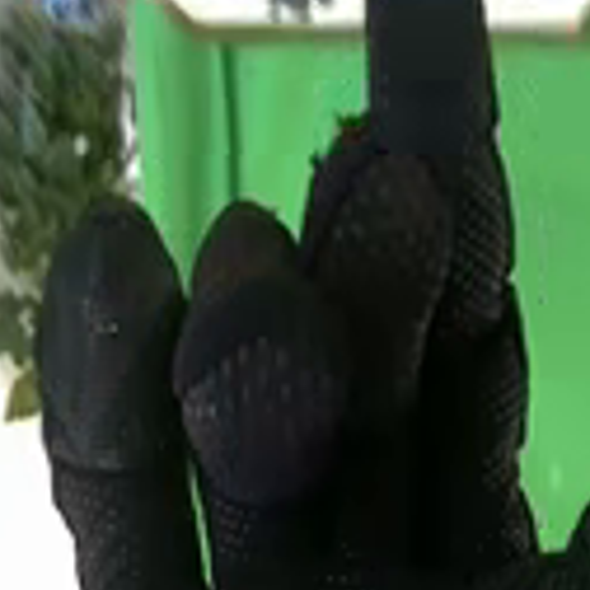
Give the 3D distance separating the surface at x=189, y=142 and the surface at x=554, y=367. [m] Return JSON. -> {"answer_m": 0.920}
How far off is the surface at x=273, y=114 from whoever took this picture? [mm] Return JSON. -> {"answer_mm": 1331}
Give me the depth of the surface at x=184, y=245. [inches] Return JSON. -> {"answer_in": 54.3}
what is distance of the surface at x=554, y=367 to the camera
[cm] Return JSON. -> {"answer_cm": 113.3}
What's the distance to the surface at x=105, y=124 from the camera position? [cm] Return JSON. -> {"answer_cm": 273.3}
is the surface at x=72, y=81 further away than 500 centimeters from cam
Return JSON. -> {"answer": false}
